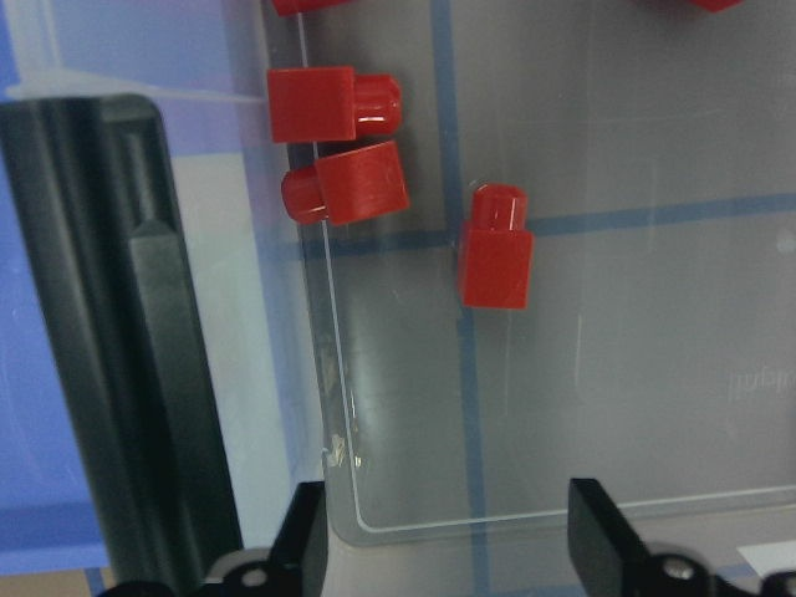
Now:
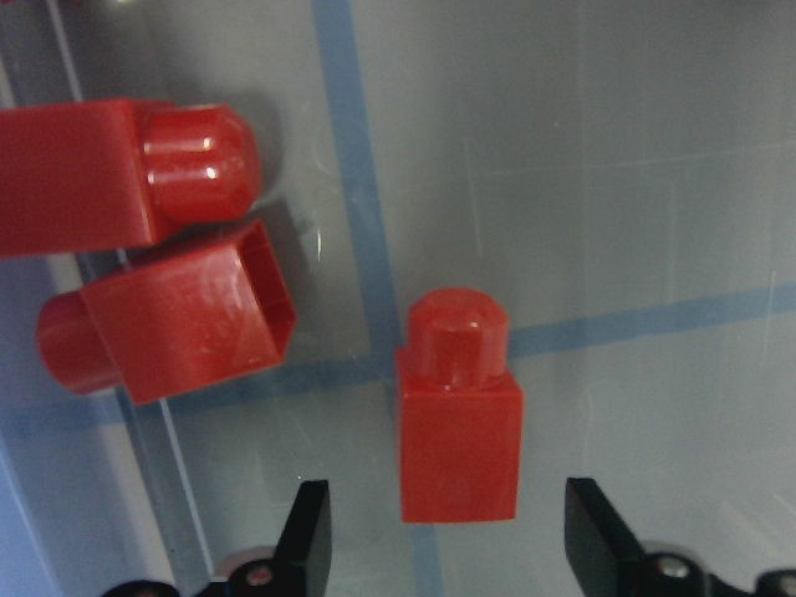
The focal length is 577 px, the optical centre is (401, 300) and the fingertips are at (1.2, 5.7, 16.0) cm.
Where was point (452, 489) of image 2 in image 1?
[489, 286]
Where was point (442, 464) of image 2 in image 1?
[485, 272]
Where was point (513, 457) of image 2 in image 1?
[525, 270]
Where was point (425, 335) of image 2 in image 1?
[482, 201]
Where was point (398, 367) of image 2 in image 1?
[462, 230]
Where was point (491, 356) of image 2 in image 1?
[518, 215]
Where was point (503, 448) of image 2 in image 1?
[519, 264]
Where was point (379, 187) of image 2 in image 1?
[459, 127]
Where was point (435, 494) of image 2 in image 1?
[480, 289]
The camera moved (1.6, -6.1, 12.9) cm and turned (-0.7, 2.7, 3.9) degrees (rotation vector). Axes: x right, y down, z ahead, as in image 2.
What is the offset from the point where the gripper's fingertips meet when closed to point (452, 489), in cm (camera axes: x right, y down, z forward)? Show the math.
Same point in image 1: (489, 286)
Lens distortion: small
Without the rotation = (489, 286) rotated by (0.7, -2.7, -3.9) degrees = (460, 274)
Parallax in y = 274 − 489 = -215 px
Pixels from centre = 274 − 300 = -26 px
Depth = (focal length × move down − pixels from centre × move ahead) ÷ parallax = (577 × (-6.1) − (-26) × 12.9) ÷ (-215) = (-3519.7 − (-335.4)) ÷ (-215) = -3184.3 ÷ (-215) = 14.8 cm
Right of the camera = (x − centre x) × depth ÷ focal length = (452 − 401) × 14.8 ÷ 577 = 1.3 cm
Down from the camera = (y − centre y) × depth ÷ focal length = (489 − 300) × 14.8 ÷ 577 = 4.8 cm
Offset = (right, down, depth) − fingertips = (1.3, 4.8, 14.8) − (1.2, 5.7, 16.0) = (0.1, -0.9, -1.2) cm
If I closed now, would that point be between the fingertips? maybe
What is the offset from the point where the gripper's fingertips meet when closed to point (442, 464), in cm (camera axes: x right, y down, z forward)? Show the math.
Same point in image 1: (485, 272)
Lens distortion: small
Without the rotation = (485, 272) rotated by (0.7, -2.7, -3.9) degrees = (455, 260)
Parallax in y = 260 − 464 = -204 px
Pixels from centre = 260 − 300 = -40 px
Depth = (focal length × move down − pixels from centre × move ahead) ÷ parallax = (577 × (-6.1) − (-40) × 12.9) ÷ (-204) = (-3519.7 − (-516)) ÷ (-204) = -3003.7 ÷ (-204) = 14.7 cm
Right of the camera = (x − centre x) × depth ÷ focal length = (442 − 401) × 14.7 ÷ 577 = 1.0 cm
Down from the camera = (y − centre y) × depth ÷ focal length = (464 − 300) × 14.7 ÷ 577 = 4.2 cm
Offset = (right, down, depth) − fingertips = (1.0, 4.2, 14.7) − (1.2, 5.7, 16.0) = (-0.2, -1.5, -1.3) cm
If I closed now, would that point be between the fingertips? maybe
